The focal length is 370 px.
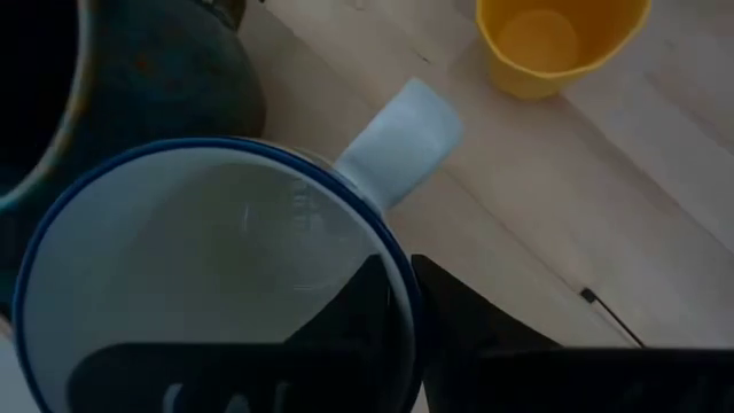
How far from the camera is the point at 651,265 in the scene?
275mm

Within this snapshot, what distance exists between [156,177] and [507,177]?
0.262m

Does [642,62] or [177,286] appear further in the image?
[642,62]

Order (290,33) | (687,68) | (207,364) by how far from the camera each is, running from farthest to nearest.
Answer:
(290,33) → (687,68) → (207,364)

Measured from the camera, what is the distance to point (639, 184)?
0.906ft

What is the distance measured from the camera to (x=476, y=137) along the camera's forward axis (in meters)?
0.305

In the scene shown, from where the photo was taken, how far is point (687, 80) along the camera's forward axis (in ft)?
0.872

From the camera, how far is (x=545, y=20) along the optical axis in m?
0.282

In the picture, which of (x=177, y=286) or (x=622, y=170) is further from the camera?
(x=622, y=170)

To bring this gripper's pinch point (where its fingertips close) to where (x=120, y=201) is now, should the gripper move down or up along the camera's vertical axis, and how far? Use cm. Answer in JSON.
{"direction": "up", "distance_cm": 2.1}

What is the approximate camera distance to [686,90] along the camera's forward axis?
0.874 ft

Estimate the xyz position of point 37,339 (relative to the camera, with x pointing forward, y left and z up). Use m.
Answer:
(0.095, 0.086, -0.034)

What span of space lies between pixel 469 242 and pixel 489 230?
0.062 feet

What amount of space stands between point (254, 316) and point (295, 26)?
297 mm

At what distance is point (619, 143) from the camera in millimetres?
279

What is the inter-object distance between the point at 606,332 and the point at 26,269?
33.9 centimetres

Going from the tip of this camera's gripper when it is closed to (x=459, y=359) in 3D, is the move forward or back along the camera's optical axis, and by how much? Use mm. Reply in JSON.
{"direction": "back", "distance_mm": 45}

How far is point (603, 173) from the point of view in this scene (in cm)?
28.2

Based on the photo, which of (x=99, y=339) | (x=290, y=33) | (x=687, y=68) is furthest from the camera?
(x=290, y=33)

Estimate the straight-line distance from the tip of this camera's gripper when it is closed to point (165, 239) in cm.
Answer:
7.7

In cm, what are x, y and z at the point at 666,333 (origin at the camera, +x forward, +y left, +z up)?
(27.4, -22.2, -9.2)

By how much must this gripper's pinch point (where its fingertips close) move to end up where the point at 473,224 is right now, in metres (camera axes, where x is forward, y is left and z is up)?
(0.199, -0.076, 0.007)

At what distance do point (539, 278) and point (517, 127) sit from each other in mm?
122

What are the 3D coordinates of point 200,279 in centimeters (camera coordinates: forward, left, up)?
(13.1, 6.0, -2.5)

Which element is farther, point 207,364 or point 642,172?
point 642,172

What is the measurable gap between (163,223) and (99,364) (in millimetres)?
92

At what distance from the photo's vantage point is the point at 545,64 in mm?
285
